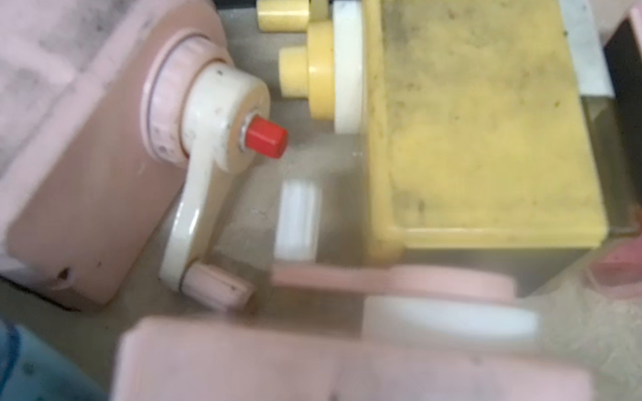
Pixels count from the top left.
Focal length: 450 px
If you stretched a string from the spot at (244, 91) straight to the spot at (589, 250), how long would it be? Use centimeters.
roughly 9.1 centimeters
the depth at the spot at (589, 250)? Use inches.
roughly 3.8 inches
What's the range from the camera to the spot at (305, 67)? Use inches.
roughly 5.2 inches
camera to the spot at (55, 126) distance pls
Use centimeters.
roughly 9.7 centimeters
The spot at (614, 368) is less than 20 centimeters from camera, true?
yes
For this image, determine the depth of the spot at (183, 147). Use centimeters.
roughly 12.4 centimeters
